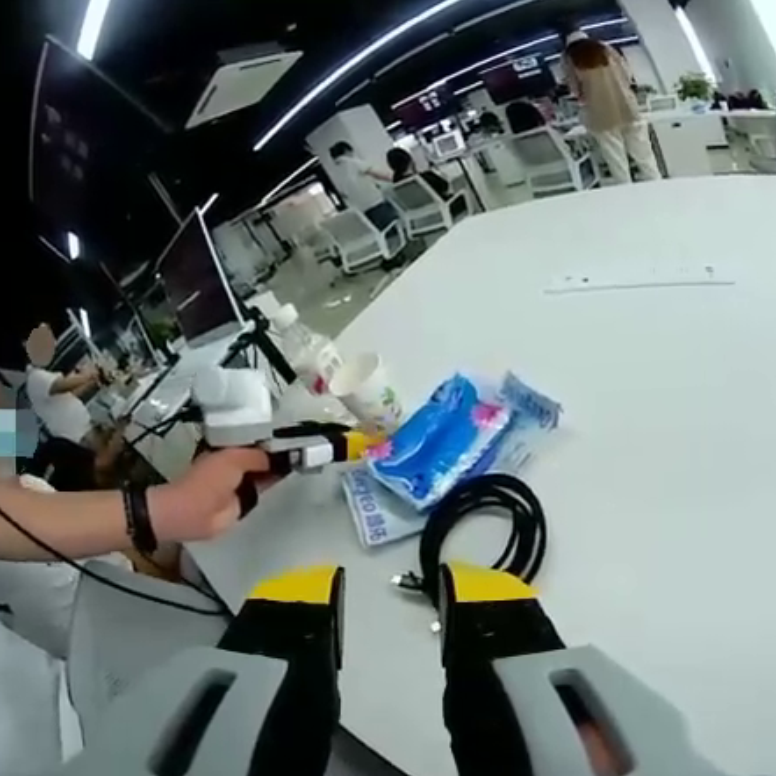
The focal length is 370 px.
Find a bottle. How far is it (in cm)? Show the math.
Location: (311, 353)
Edge pixels: (273, 316), (331, 375)
Size in the image = sqrt((331 - 273)^2 + (375 - 316)^2) = 83 px
True size: about 9.7 cm
Depth = focal length * true size / size in the image = 370 * 9.7 / 83 = 43.2 cm
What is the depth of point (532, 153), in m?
2.039
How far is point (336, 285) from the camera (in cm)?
460.0
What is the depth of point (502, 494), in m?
0.270
